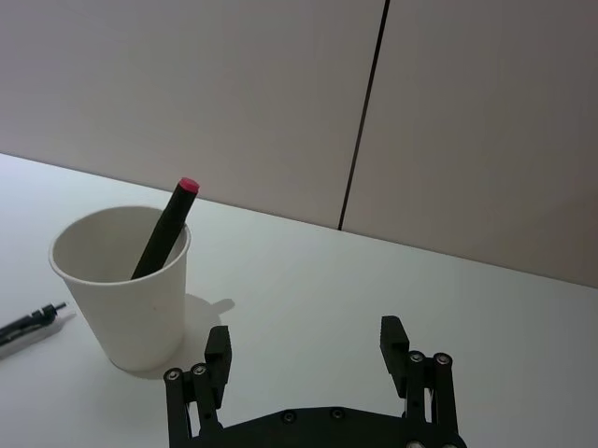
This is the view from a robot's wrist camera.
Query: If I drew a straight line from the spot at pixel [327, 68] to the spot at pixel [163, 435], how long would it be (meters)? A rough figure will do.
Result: approx. 0.36 m
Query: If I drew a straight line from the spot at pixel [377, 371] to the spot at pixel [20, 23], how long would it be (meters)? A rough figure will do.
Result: approx. 0.55 m
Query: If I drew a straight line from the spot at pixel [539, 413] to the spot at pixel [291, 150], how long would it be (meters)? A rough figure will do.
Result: approx. 0.36 m
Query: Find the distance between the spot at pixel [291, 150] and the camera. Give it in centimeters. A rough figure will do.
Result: approx. 45 cm
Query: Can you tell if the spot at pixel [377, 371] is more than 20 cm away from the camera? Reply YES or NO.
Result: YES
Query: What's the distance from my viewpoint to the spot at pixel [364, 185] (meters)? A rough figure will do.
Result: approx. 0.45 m
